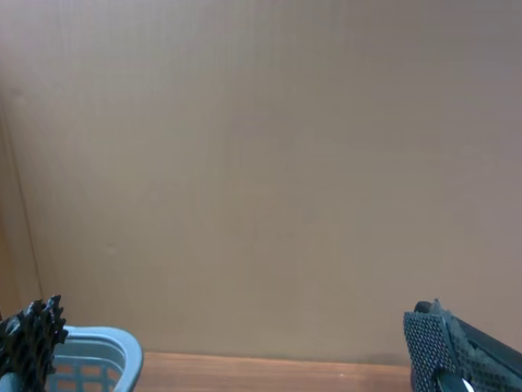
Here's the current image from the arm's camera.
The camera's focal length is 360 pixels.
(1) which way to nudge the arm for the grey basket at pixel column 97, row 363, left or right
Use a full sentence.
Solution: In this image, the grey basket sits on the gripper's left.
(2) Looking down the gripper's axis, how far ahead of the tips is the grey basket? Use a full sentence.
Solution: The axial distance from the jaws to the grey basket is 21.7 cm.
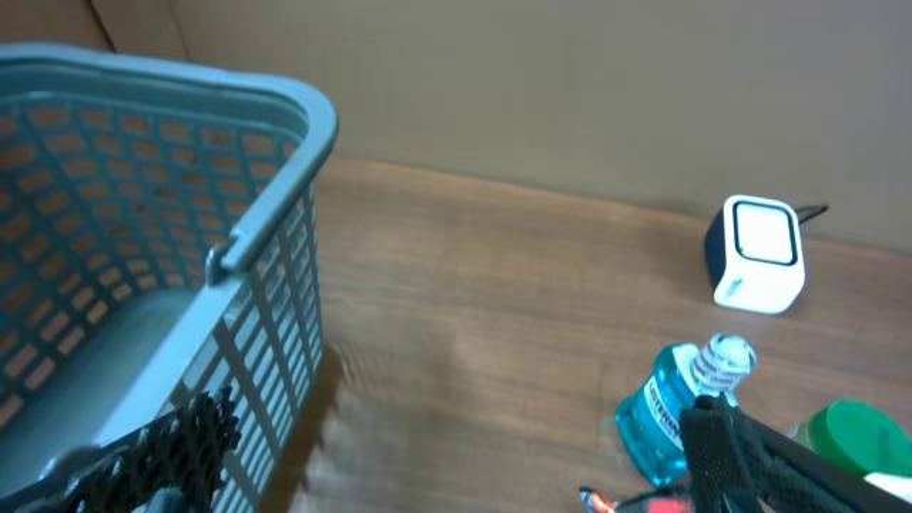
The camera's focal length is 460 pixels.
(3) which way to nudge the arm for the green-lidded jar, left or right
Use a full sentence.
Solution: In this image, the green-lidded jar sits on the gripper's right.
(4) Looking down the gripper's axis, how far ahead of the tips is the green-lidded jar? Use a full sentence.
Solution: The axial distance from the jaws to the green-lidded jar is 20.5 cm.
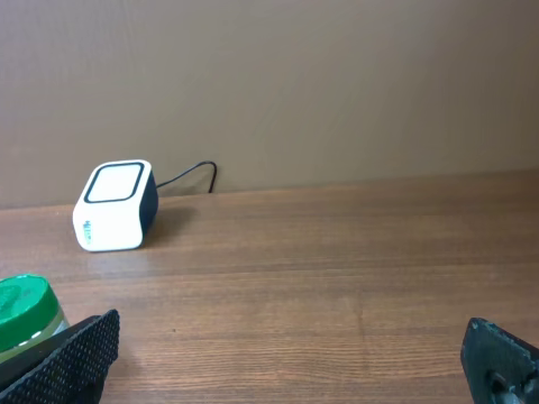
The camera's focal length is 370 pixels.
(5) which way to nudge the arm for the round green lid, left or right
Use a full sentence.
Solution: In this image, the round green lid sits on the gripper's left.
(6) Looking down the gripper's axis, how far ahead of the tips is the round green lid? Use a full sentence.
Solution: The axial distance from the jaws to the round green lid is 13.5 cm.
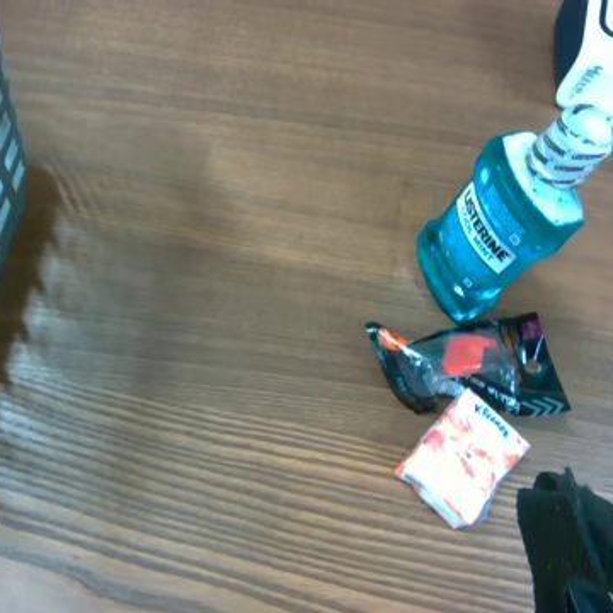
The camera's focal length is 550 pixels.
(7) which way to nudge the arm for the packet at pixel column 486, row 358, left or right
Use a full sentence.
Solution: In this image, the packet at pixel column 486, row 358 sits on the gripper's right.
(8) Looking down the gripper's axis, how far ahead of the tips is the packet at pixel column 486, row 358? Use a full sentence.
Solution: The axial distance from the jaws to the packet at pixel column 486, row 358 is 25.6 cm.
